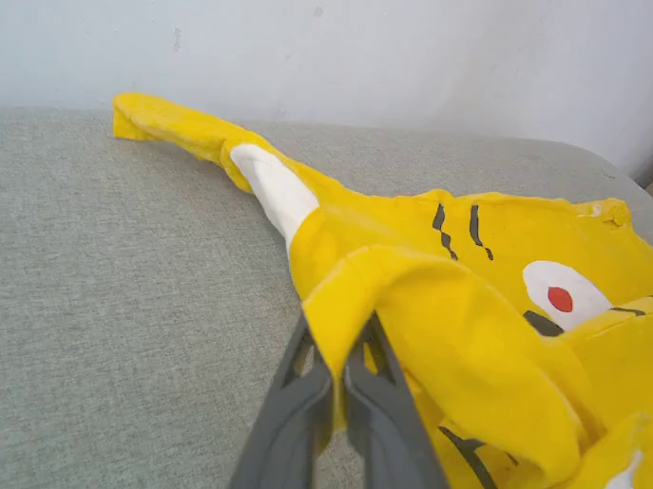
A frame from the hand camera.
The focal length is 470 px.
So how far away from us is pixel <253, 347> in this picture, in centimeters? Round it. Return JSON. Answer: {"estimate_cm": 20}
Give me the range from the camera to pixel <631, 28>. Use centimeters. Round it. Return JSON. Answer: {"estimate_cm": 65}
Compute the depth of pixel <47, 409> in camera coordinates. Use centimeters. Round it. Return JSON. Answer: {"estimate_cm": 16}
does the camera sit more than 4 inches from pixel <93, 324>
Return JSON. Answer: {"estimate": true}
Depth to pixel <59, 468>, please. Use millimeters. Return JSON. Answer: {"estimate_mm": 146}
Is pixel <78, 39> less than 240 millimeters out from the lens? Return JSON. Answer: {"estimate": false}
